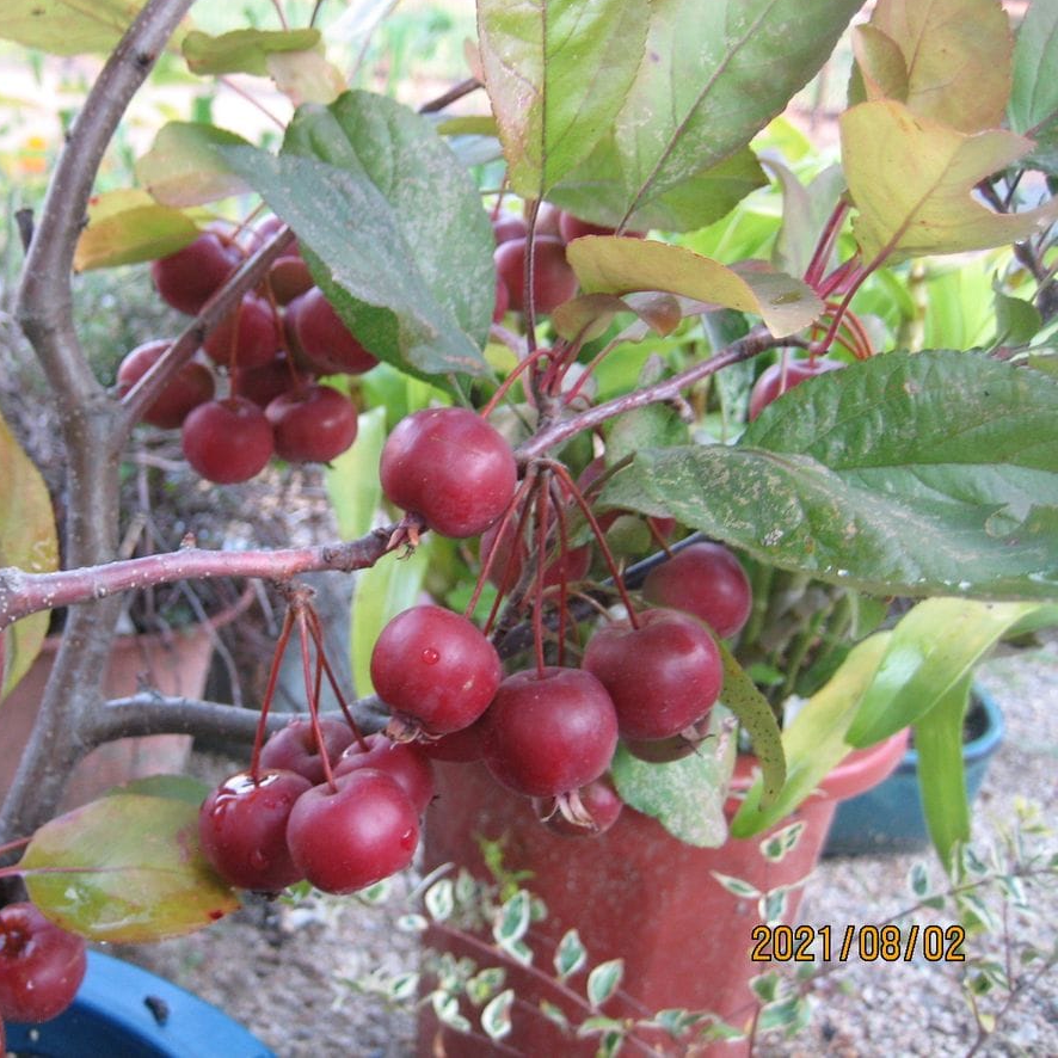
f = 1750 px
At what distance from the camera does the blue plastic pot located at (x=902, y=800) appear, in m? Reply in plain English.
The camera is separated from the blue plastic pot located at (x=902, y=800) by 1.071 meters.
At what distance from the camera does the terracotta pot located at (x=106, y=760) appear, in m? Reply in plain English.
The camera is separated from the terracotta pot located at (x=106, y=760) by 0.982 meters.
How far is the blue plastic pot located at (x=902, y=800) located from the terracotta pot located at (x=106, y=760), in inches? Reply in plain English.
The blue plastic pot located at (x=902, y=800) and the terracotta pot located at (x=106, y=760) sit about 19.1 inches from each other.
